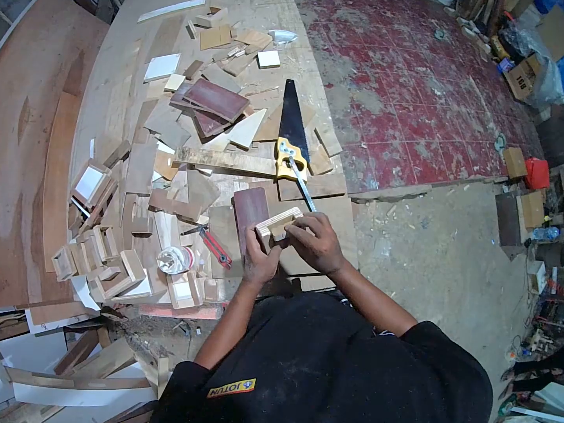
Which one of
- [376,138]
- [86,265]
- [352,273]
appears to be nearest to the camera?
[352,273]

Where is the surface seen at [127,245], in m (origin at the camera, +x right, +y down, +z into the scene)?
(-0.527, 0.112, 0.695)

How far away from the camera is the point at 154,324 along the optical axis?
1342 mm

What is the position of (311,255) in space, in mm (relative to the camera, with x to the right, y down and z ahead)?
(56, 85, 455)

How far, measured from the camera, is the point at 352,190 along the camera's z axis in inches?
54.72

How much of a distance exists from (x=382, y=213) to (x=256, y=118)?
108.8 cm

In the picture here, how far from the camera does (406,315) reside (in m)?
0.42

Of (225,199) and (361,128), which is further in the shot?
(361,128)

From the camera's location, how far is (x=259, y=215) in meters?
0.72

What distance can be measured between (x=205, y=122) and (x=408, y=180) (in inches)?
49.96

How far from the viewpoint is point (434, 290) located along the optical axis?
141.8cm

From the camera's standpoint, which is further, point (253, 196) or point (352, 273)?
point (253, 196)

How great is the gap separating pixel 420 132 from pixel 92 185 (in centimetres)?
187.7

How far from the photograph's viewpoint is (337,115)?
1.44 m

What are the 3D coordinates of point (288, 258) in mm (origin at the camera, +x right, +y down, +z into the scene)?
(20, 138, 702)

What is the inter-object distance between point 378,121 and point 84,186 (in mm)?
1643

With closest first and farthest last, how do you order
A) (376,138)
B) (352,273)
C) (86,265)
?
(352,273), (86,265), (376,138)

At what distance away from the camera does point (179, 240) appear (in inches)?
28.32

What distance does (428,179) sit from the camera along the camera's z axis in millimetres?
1418

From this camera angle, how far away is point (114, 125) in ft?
2.49

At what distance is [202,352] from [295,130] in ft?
2.31

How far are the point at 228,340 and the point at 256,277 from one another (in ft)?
0.48

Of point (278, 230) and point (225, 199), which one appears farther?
point (225, 199)
